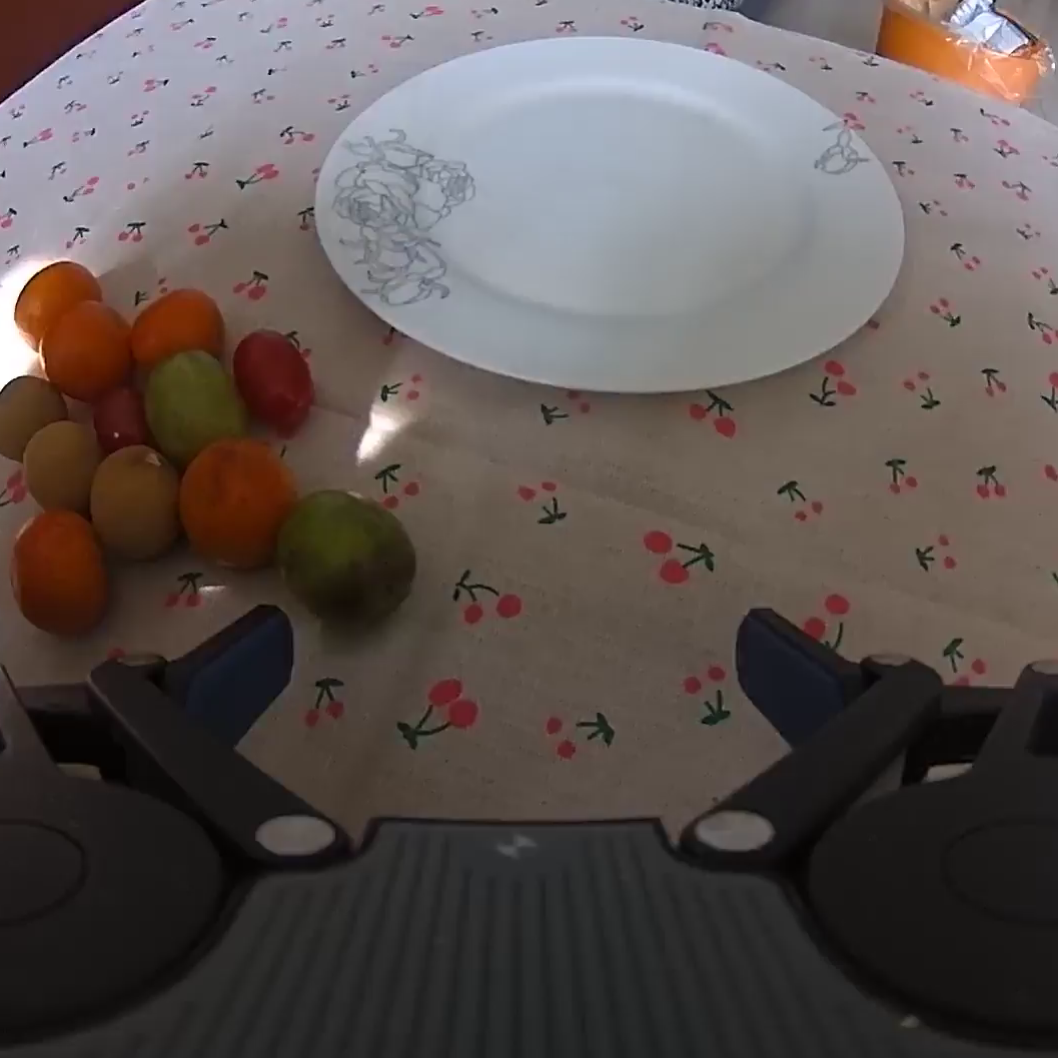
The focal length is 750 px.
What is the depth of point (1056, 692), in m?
0.070
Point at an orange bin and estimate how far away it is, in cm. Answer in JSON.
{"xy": [960, 44], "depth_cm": 54.0}
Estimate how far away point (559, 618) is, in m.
0.169
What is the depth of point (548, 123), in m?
0.276
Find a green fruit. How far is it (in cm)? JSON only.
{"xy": [346, 555], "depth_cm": 15.4}
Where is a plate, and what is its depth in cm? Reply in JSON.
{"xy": [725, 329], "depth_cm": 20.5}
